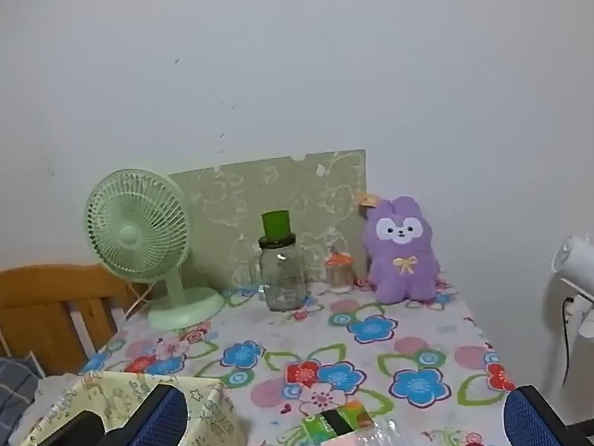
| the purple plush rabbit physical width | 12 cm |
| the purple plush rabbit at 405,270 distance from the green desk fan at 138,228 | 49 cm |
| the green desk fan vs the purple plush rabbit farther | The purple plush rabbit |
